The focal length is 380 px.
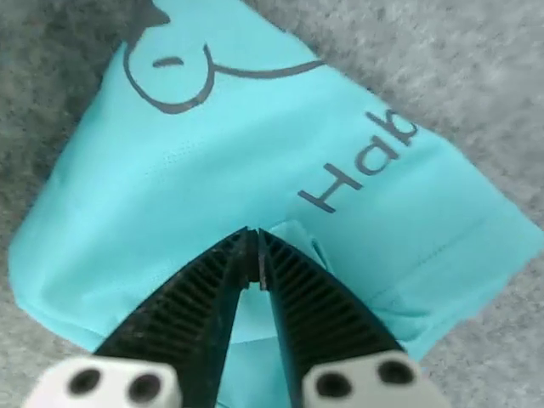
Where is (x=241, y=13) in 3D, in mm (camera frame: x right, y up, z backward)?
(-9, 62, -131)

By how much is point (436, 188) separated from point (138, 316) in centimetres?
11.4

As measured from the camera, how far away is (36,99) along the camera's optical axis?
0.150 m

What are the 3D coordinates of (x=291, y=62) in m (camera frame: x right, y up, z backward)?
(0.008, 0.047, -0.134)

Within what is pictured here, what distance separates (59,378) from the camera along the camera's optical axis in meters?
0.074

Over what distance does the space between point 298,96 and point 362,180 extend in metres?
0.041

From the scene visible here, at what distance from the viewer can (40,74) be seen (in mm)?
146

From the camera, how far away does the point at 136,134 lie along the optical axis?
0.458 ft

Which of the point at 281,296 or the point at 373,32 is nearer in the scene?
the point at 281,296

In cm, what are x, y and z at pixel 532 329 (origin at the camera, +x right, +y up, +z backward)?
(13.3, -6.6, -19.4)

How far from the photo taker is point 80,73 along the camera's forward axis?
146 millimetres

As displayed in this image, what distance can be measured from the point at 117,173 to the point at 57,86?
0.043 m

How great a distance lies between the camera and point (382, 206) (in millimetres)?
151

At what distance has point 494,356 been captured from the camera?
7.92 inches

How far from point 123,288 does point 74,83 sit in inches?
3.25

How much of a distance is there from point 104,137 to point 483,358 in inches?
8.30

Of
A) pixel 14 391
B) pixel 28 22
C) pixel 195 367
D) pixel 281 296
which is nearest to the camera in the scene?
pixel 195 367

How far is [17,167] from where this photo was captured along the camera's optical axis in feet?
0.534

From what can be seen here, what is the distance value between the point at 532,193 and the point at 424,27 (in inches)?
3.33

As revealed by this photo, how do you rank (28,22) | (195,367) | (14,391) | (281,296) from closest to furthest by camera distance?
1. (195,367)
2. (281,296)
3. (28,22)
4. (14,391)

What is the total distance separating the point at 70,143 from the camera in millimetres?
150

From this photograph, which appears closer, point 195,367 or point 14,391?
point 195,367

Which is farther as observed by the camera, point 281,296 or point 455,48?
point 455,48
